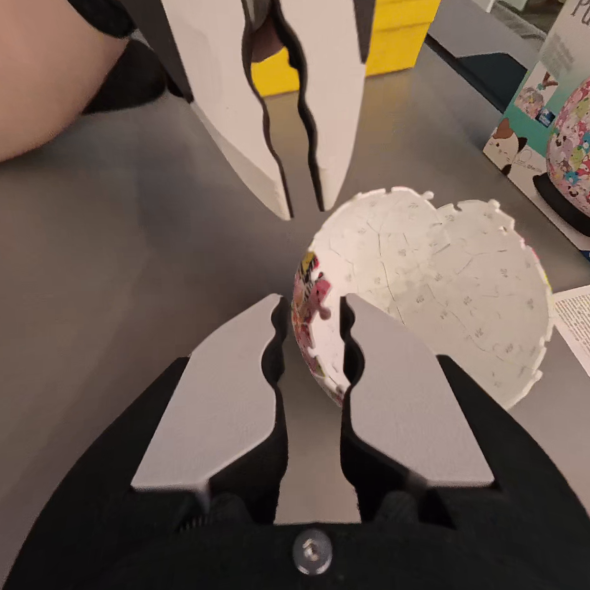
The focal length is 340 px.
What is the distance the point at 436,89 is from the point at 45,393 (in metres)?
0.527

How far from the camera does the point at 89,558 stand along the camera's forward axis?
0.053 metres

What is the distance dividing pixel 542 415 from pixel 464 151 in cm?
29.2

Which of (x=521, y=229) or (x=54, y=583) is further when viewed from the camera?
(x=521, y=229)

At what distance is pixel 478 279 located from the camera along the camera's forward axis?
0.186 metres

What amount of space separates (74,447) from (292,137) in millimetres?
336

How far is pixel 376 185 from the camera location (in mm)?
338

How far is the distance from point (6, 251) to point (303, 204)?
23.8 cm

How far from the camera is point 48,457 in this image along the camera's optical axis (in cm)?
19.7

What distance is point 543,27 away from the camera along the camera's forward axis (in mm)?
2575

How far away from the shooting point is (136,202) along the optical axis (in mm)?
312

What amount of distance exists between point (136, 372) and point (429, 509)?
211 millimetres

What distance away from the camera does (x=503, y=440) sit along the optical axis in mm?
66

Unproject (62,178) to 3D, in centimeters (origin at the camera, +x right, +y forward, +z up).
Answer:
(-20.4, 32.4, 10.2)

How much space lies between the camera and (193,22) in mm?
126

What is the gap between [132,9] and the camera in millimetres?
124

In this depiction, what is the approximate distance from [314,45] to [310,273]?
0.085 metres

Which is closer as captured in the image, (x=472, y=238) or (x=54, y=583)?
(x=54, y=583)

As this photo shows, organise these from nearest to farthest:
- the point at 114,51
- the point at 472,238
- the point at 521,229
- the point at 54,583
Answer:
1. the point at 54,583
2. the point at 472,238
3. the point at 114,51
4. the point at 521,229

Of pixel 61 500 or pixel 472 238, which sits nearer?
pixel 61 500

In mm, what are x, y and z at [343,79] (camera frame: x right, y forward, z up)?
(20, 134, 82)

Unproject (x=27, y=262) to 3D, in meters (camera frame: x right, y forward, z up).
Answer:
(-0.200, 0.272, 0.023)

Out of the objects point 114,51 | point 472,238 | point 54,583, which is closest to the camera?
point 54,583
